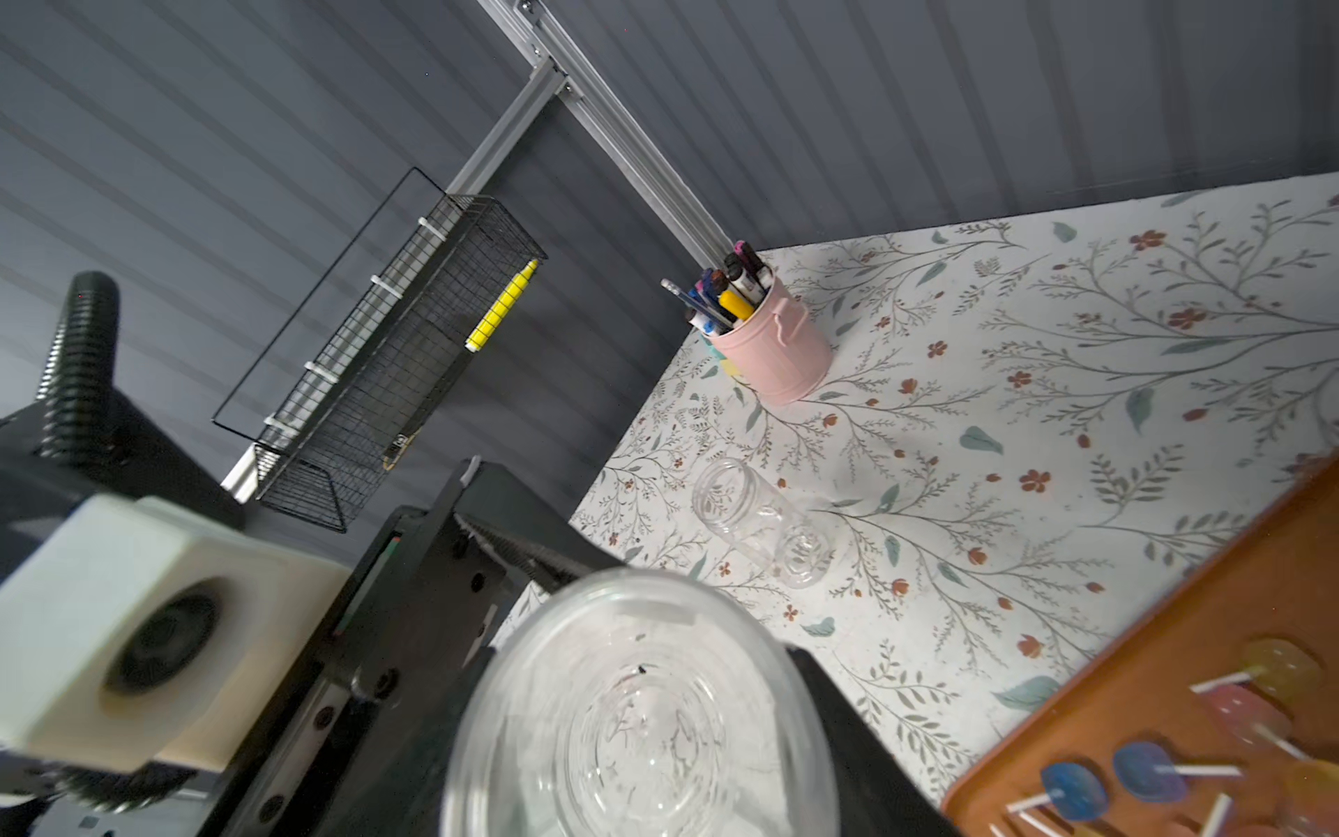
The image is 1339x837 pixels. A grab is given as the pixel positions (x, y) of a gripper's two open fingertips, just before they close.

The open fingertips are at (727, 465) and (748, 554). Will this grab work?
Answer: Yes

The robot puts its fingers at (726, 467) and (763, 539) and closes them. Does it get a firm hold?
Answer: Yes

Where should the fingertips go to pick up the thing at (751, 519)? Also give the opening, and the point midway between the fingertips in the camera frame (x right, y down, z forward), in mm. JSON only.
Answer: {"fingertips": [[701, 542], [773, 458]], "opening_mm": 85, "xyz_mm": [70, 67, 373]}

